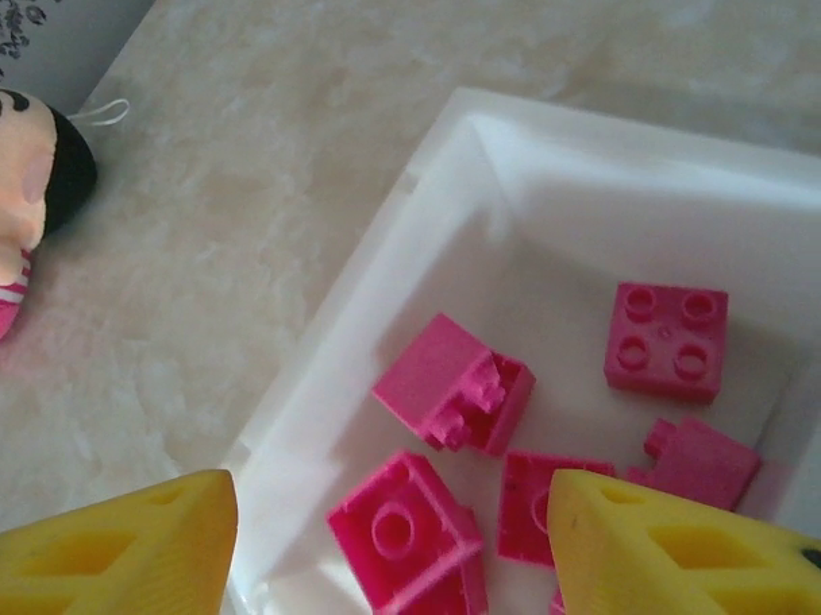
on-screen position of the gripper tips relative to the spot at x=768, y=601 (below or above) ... above
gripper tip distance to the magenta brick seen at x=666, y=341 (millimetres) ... 109
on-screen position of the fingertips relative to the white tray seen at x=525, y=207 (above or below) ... below
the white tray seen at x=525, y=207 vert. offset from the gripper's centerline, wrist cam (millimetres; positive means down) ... -21
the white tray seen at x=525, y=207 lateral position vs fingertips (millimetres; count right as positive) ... 47
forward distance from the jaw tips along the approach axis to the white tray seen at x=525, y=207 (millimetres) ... 110
